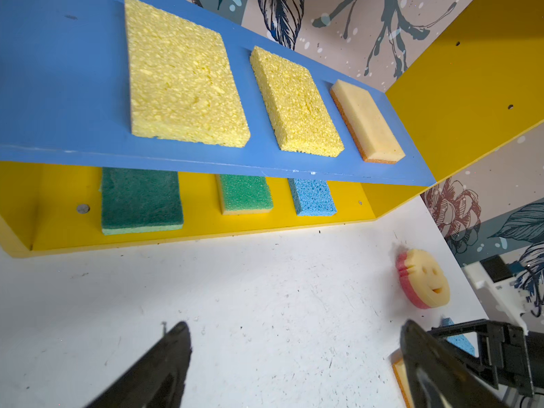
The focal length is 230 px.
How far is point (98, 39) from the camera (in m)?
0.164
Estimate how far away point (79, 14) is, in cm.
16.5
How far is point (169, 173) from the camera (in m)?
0.266
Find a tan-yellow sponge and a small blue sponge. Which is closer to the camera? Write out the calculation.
Tan-yellow sponge: at (185, 104), depth ≈ 15.9 cm
Small blue sponge: at (310, 192), depth ≈ 38.7 cm
Depths: 15.9 < 38.7
Closer to the camera: tan-yellow sponge
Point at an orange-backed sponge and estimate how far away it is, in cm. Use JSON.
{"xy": [424, 283], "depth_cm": 42.8}
